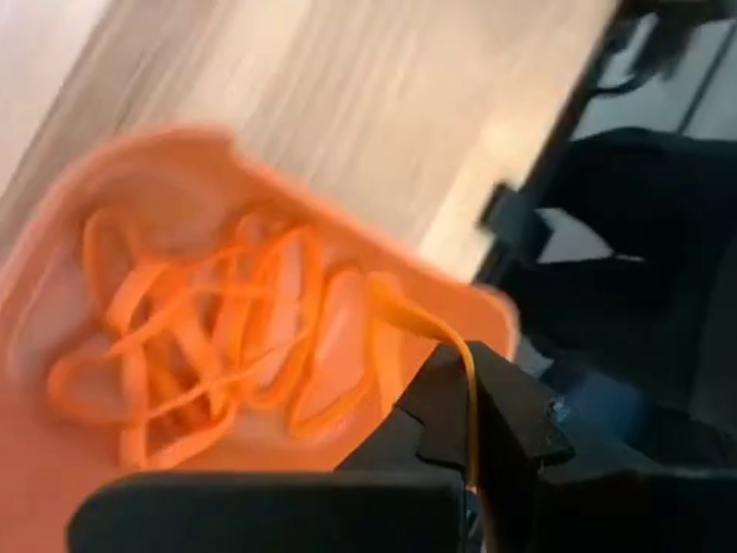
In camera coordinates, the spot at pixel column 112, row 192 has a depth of 14.9 centimeters.
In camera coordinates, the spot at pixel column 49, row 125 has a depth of 13.8 centimeters.
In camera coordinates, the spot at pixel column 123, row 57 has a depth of 14.2 centimeters.
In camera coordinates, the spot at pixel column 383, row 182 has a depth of 20.3 centimeters.
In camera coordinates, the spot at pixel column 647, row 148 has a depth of 73.1 centimeters.
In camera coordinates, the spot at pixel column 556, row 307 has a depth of 77.1 centimeters.
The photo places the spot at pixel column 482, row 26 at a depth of 20.6 centimeters.
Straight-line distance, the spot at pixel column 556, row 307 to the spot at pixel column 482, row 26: 63.8 centimeters.
